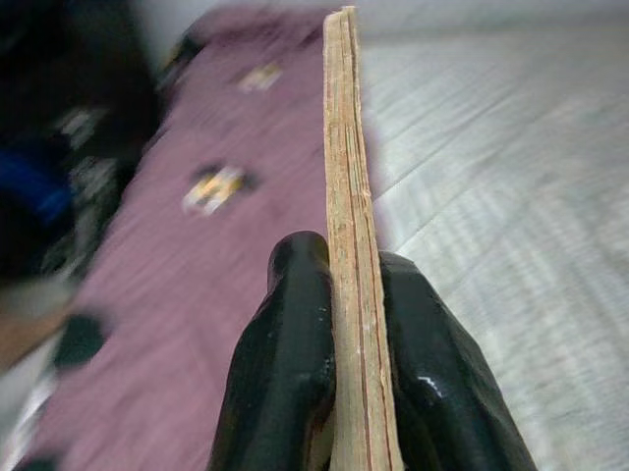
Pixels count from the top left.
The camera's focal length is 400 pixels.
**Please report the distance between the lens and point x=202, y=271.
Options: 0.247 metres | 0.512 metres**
0.512 metres

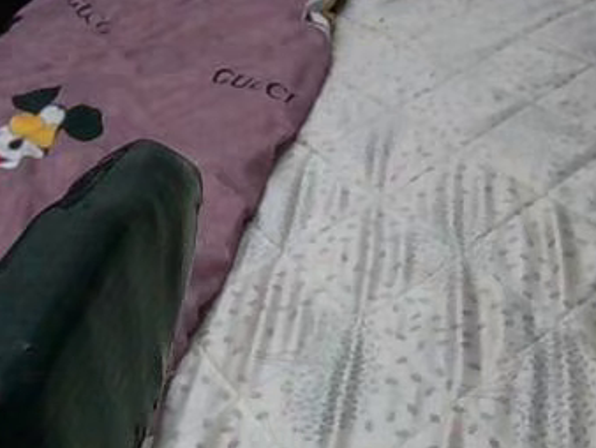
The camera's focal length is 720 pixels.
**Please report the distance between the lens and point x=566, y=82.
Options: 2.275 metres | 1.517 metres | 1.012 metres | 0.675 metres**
0.675 metres

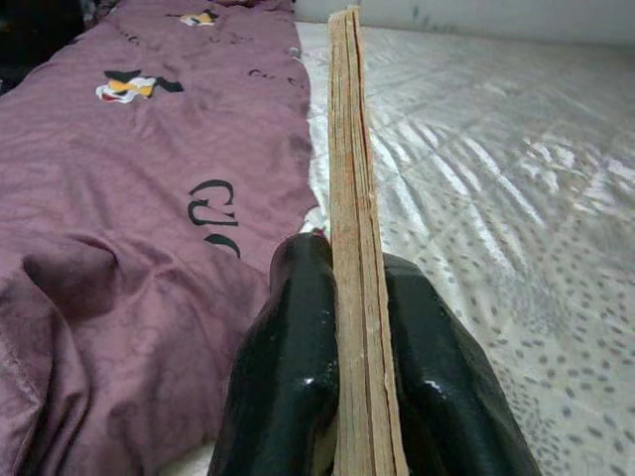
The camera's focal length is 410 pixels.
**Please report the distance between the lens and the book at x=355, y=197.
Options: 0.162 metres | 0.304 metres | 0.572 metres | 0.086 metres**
0.086 metres

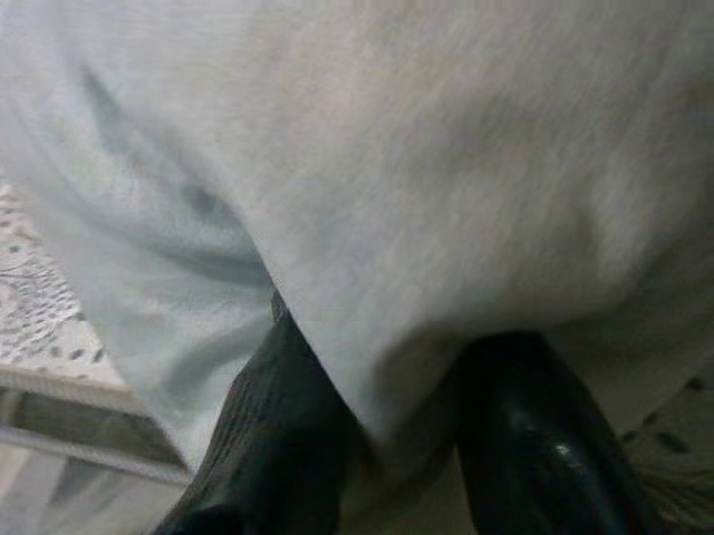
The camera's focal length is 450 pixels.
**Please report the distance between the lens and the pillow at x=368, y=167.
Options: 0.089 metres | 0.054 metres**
0.054 metres

